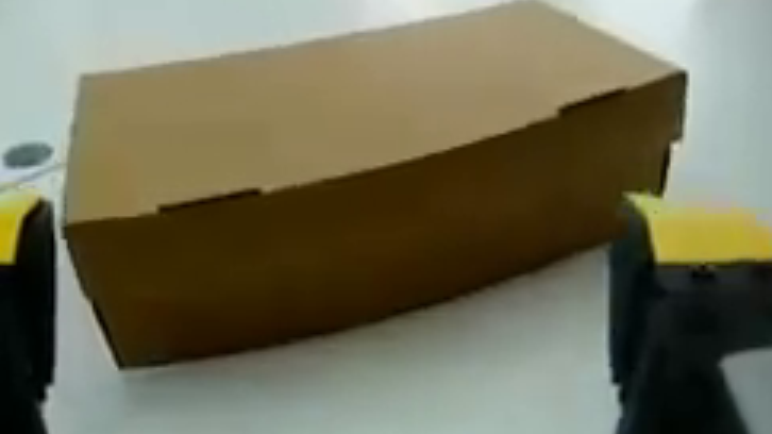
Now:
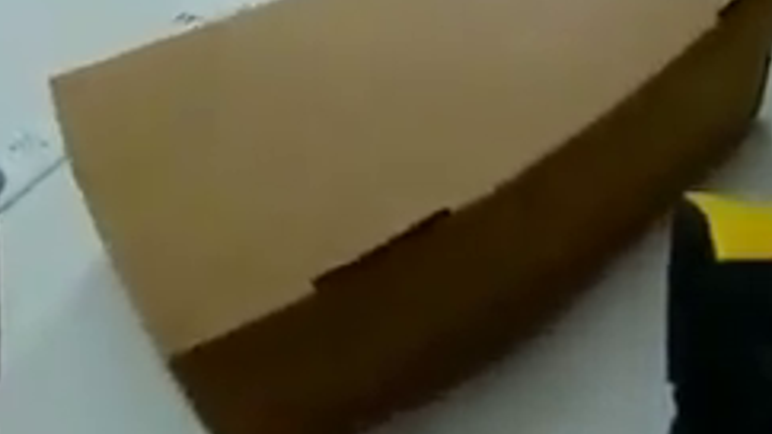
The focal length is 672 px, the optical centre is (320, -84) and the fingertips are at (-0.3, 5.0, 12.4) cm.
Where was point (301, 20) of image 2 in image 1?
[283, 62]
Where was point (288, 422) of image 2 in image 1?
[158, 322]
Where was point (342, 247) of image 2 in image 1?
[198, 196]
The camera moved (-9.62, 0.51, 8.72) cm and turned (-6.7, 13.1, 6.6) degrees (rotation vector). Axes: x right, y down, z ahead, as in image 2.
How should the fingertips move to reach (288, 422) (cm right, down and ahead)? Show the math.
Match in image 1: (158, 322)
Lens distortion: too large to triangulate
Depth by eye ≈ 15.2 cm
Right of the camera ≈ -0.9 cm
Down from the camera ≈ 14.5 cm
Offset = (right, down, depth) - fingertips = (-0.9, 14.5, 15.2) - (-0.3, 5.0, 12.4) = (-0.6, 9.5, 2.8) cm
Would closing now pinch that exact spot? no
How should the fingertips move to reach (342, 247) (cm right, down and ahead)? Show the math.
Match in image 1: (198, 196)
Lens distortion: large, but it mostly cancels out here
Corrected for the turn = (198, 196) rotated by (6.7, -13.1, -6.6) degrees = (69, 143)
Disparity in x = 69 - 342 = -273 px
Pixels from centre = 69 - 320 = -251 px
Depth = (focal length × move right - pixels from centre × move ahead) / disparity = (672 × (-9.62) - (-251) × 8.72) / (-273) = (-6464.64 - (-2188.72)) / (-273) = -4275.92 / (-273) = 15.7 cm
Right of the camera ≈ 0.6 cm
Down from the camera ≈ 8.5 cm
Offset = (right, down, depth) - fingertips = (0.6, 8.5, 15.7) - (-0.3, 5.0, 12.4) = (0.9, 3.5, 3.3) cm
Would closing now pinch that exact spot? no
